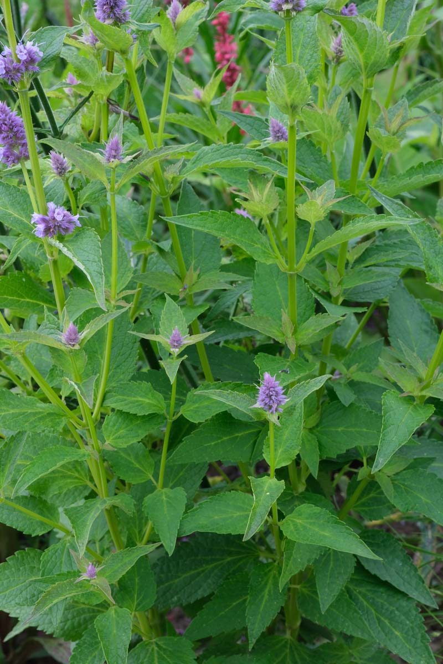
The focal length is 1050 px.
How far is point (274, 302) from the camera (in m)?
0.83
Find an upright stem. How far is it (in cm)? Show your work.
Location: (272, 476)
Opposite edges: (270, 421), (278, 557)
Span in pixels = sqrt((278 - 270)^2 + (557 - 421)^2) = 136 px
Actual span ≈ 9.4 cm
Depth = focal length * actual span / span in pixels = 1050 * 9.4 / 136 = 72.6 cm
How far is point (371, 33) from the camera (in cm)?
73.6
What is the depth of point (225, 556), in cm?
90.1
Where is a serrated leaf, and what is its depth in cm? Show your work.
Location: (323, 530)
Opposite edges: (286, 517), (377, 555)
Span in pixels = sqrt((377 - 286)^2 + (555 - 517)^2) = 99 px
Actual span ≈ 6.9 cm
Depth = focal length * actual span / span in pixels = 1050 * 6.9 / 99 = 73.2 cm
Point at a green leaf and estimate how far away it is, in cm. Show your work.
Location: (357, 232)
Opposite edges: (307, 257), (413, 218)
Span in pixels = sqrt((413 - 307)^2 + (257 - 218)^2) = 113 px
Actual span ≈ 7.7 cm
Depth = focal length * actual span / span in pixels = 1050 * 7.7 / 113 = 71.5 cm
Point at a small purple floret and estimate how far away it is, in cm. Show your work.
Location: (54, 222)
Opposite edges: (32, 223), (77, 218)
Span in pixels = sqrt((77 - 32)^2 + (223 - 218)^2) = 45 px
Actual span ≈ 3.2 cm
Depth = focal length * actual span / span in pixels = 1050 * 3.2 / 45 = 74.7 cm
